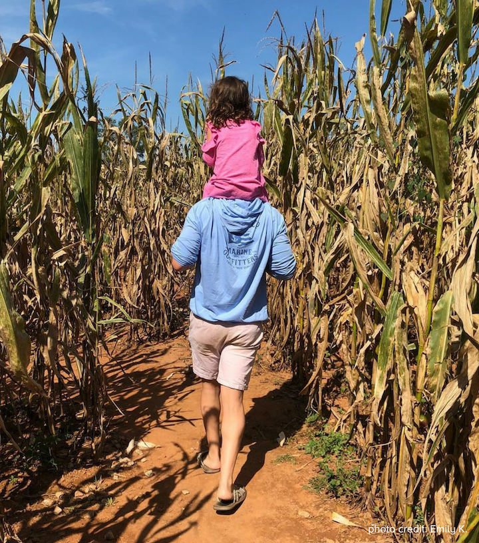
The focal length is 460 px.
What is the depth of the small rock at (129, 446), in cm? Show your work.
Endpoints: (134, 438), (126, 454)
True size ≈ 9.4 cm
Apparent size = √((134 − 126)² + (454 − 438)²) = 18 px
Depth = focal length × true size / apparent size = 460 × 9.4 / 18 = 240.2 cm
